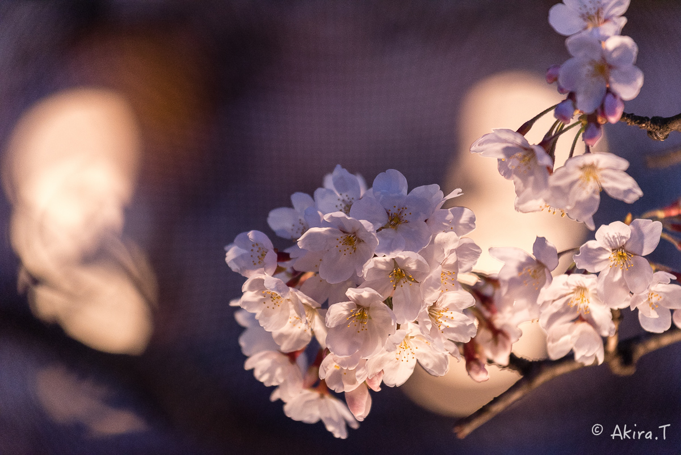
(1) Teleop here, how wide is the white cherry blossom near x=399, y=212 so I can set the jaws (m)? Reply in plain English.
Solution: A gripper closing on the white cherry blossom near x=399, y=212 needs an opening of about 0.04m.
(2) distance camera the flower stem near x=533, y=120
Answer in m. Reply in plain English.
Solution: Relative to the camera, the flower stem near x=533, y=120 sits at a depth of 0.20m.
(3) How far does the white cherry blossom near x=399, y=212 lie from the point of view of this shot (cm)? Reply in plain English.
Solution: The range from the camera to the white cherry blossom near x=399, y=212 is 18cm.
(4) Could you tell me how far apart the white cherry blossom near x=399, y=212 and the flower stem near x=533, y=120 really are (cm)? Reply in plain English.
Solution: A straight line from the white cherry blossom near x=399, y=212 to the flower stem near x=533, y=120 would be 7cm long.
